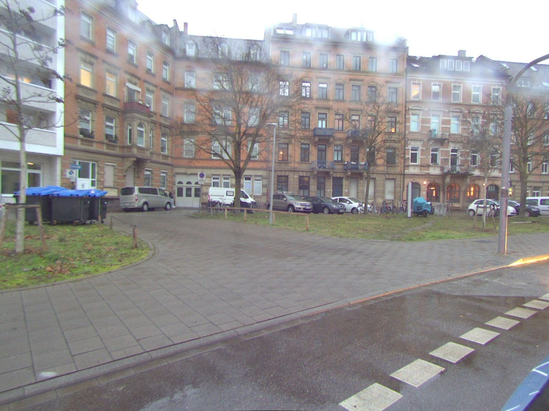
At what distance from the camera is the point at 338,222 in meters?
18.1

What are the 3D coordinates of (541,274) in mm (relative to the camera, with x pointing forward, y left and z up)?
(7437, -5758, -1424)

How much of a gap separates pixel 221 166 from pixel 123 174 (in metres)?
10.7

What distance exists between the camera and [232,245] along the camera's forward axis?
955cm

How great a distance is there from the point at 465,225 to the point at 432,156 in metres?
24.3

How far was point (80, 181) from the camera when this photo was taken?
1030 inches

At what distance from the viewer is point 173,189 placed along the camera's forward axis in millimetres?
36687

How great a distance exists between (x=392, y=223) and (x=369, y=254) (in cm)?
1075

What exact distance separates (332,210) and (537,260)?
15.9m

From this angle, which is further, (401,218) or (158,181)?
(158,181)

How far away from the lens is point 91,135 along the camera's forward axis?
26432mm

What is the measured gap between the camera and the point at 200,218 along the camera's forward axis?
19906mm

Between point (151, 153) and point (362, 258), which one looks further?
point (151, 153)

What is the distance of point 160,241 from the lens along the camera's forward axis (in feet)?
33.1

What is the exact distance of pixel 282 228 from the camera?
1416 cm

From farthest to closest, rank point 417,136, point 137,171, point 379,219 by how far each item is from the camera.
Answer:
point 417,136, point 137,171, point 379,219

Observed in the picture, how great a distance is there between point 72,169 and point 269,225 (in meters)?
16.6

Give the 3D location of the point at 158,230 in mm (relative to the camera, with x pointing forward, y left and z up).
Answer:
(12992, 4450, -932)

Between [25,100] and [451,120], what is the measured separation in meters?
43.3

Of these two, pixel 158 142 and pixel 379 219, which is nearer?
pixel 379 219

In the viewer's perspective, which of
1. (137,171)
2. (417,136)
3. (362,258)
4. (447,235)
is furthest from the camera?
(417,136)

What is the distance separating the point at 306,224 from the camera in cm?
1605

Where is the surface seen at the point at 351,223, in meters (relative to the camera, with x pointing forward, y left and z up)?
(17.29, -3.91, -0.89)
